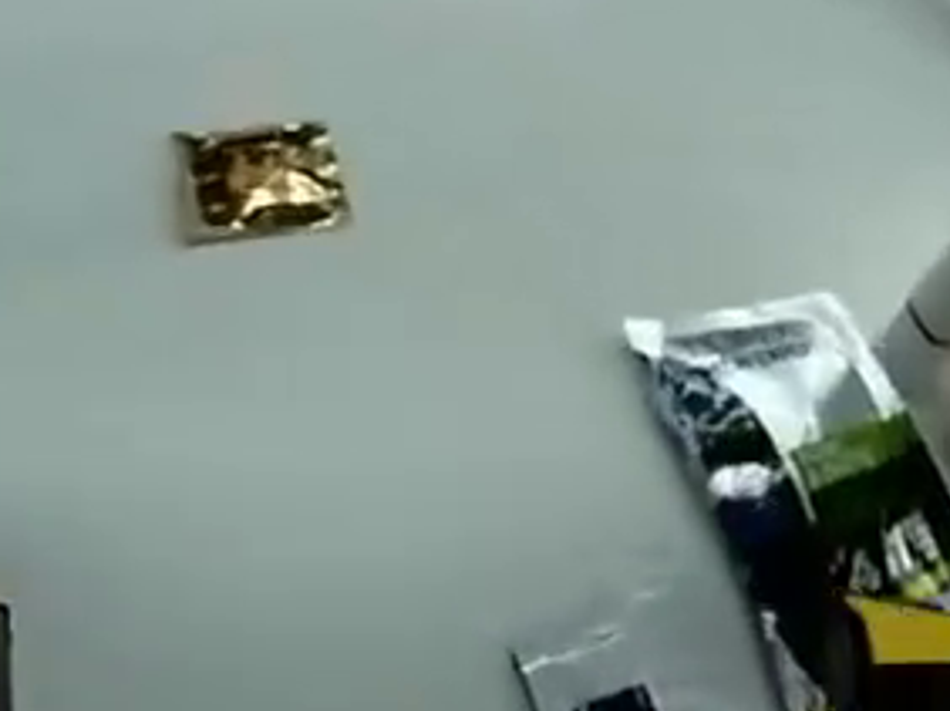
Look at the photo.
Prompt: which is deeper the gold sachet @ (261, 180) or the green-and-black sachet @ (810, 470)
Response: the gold sachet

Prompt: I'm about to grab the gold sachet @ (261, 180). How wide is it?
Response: ~2.4 inches

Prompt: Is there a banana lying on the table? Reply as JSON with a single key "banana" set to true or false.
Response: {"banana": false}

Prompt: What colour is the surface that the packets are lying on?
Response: Pale greenish grey

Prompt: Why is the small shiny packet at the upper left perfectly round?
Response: The small shiny packet at the upper left isn't round; it's roughly rectangular.

